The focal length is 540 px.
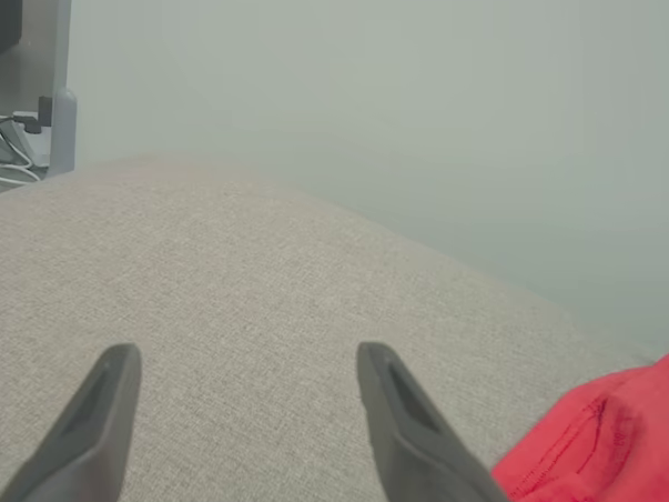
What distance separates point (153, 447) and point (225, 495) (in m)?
0.034

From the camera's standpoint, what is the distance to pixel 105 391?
8.3 centimetres

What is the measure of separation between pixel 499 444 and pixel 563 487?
3.1 centimetres

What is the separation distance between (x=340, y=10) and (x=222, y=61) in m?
0.176

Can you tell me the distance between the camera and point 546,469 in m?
0.243

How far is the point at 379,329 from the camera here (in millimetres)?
307

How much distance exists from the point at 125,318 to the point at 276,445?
0.098m

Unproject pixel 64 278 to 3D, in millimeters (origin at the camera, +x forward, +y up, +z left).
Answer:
(267, -13, 140)

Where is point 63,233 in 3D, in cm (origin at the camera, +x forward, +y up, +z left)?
(30.6, 1.1, 15.9)

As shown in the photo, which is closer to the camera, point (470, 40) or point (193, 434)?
point (193, 434)

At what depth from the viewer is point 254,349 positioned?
10.18 inches

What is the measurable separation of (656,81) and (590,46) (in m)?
0.076

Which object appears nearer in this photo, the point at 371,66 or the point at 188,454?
the point at 188,454

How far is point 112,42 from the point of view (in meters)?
0.813

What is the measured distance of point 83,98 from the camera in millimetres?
868

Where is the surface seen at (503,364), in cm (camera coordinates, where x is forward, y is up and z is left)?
(31.5, -6.4, -9.3)

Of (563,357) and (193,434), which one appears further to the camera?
(563,357)

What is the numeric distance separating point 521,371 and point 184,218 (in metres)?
0.227

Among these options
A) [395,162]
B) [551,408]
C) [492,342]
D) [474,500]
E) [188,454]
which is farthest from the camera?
[395,162]

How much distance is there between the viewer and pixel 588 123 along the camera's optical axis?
0.665m

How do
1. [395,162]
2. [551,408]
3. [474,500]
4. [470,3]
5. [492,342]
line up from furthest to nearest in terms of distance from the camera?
1. [395,162]
2. [470,3]
3. [492,342]
4. [551,408]
5. [474,500]

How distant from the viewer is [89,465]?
6.9cm

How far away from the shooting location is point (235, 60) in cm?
76.5
